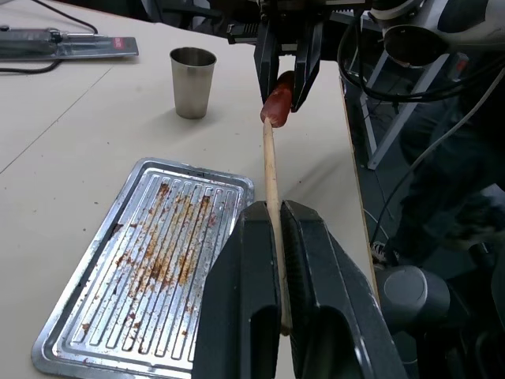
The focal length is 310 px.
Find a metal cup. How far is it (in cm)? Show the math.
Position in the image: (193, 81)
Opposite edges: (193, 47), (193, 118)
Size in the image = 118 − 47 = 71 px
True size ≈ 9.8 cm
Distance from the camera = focal length × true size ÷ size in the image = 310 × 9.8 ÷ 71 = 42.8 cm
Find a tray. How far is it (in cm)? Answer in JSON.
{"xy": [149, 260], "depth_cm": 28.8}
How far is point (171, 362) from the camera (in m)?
0.227
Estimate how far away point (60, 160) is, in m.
0.361
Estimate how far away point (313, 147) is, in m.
0.464
